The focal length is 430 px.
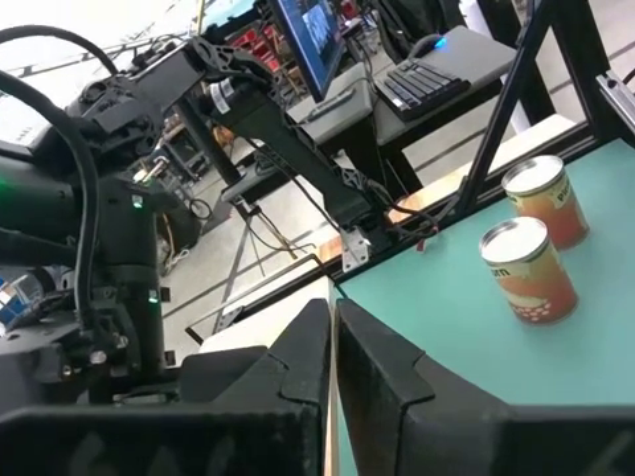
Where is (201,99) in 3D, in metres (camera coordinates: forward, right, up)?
(0.490, -0.135, 0.160)

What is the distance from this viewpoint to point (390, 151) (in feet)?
3.466

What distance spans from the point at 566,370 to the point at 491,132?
35.7 cm

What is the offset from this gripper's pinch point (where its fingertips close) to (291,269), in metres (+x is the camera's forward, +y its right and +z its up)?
(0.774, -0.058, -0.044)

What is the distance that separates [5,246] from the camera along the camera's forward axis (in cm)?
19.6

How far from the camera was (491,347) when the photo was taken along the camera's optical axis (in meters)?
0.485

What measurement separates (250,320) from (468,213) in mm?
392

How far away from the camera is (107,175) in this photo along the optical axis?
0.259 m

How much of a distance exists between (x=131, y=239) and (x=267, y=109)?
0.306m

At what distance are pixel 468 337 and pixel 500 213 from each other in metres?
0.229

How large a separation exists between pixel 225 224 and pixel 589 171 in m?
4.119

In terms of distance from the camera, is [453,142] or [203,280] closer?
[453,142]

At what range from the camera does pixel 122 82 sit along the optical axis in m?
0.280

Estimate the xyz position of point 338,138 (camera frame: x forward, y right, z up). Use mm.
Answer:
(1043, 48, 241)

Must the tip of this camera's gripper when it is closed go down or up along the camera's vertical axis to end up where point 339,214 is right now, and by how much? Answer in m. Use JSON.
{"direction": "up", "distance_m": 0.056}

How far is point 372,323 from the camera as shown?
0.294 feet

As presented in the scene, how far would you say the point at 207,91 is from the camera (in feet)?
1.603

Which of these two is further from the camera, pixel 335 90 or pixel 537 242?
pixel 335 90

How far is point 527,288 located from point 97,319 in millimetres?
405

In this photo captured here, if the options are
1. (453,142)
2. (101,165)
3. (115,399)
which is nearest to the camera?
(115,399)

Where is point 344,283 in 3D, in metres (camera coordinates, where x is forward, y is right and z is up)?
(0.754, 0.046, -0.080)

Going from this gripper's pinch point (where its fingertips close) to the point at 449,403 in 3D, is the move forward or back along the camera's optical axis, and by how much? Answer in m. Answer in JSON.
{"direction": "back", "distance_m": 0.051}

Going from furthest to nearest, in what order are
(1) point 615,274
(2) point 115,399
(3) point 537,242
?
(1) point 615,274 > (3) point 537,242 > (2) point 115,399

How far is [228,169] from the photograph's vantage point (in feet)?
3.869

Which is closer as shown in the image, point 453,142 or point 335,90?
point 335,90

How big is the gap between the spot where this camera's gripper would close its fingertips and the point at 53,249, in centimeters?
17.6

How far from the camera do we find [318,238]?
9.289ft
